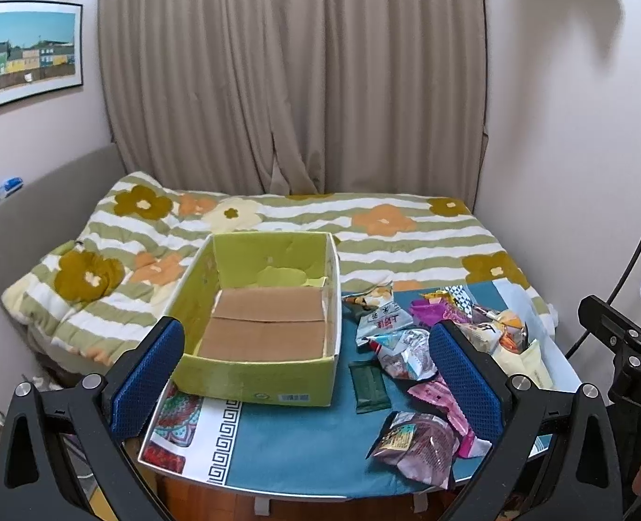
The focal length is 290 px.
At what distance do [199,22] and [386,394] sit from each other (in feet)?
5.699

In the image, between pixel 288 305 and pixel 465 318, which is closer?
pixel 465 318

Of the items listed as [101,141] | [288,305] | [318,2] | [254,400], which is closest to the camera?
[254,400]

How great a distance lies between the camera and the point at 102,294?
843 mm

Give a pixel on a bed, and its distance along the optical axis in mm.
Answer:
(401, 233), 1281 mm

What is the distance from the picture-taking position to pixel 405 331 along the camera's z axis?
1.465 ft

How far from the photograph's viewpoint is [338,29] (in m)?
1.089

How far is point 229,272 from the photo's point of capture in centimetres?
63.2

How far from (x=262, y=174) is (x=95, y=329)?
1112 millimetres

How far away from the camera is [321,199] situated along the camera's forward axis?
1522 mm

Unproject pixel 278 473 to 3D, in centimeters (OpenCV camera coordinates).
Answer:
(-5.4, 29.8, 32.0)

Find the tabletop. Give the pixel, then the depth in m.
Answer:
(298, 443), 0.362 m

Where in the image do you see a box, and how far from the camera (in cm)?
(262,327), 55.7 cm

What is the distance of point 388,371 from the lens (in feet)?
1.504

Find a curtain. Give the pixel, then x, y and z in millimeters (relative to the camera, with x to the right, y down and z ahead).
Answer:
(294, 72), at (-121, -933, 1220)

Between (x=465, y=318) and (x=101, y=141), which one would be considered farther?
(x=101, y=141)

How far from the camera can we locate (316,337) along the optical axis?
21.10 inches

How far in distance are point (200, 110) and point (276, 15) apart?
65.9 cm

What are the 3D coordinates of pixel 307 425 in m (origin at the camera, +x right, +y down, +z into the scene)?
(-0.017, 0.251, 0.389)

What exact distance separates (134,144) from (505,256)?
2053 millimetres

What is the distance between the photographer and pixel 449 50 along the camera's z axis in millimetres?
1072
